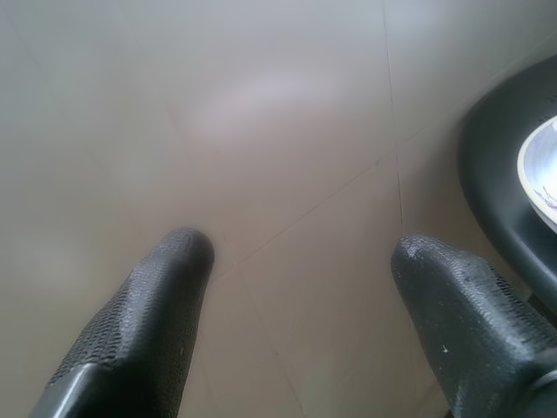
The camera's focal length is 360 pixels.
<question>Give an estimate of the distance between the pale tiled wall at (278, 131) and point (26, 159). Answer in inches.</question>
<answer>6.1</answer>
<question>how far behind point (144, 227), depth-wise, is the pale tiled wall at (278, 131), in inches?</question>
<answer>1.6</answer>
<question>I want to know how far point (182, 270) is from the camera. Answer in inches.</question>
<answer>3.0</answer>
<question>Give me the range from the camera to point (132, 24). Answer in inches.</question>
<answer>7.2</answer>
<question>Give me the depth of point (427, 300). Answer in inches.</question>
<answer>3.2</answer>
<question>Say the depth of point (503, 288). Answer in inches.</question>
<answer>2.6</answer>
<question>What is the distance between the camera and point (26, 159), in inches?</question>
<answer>6.8</answer>
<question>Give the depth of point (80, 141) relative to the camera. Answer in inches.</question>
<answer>7.2</answer>
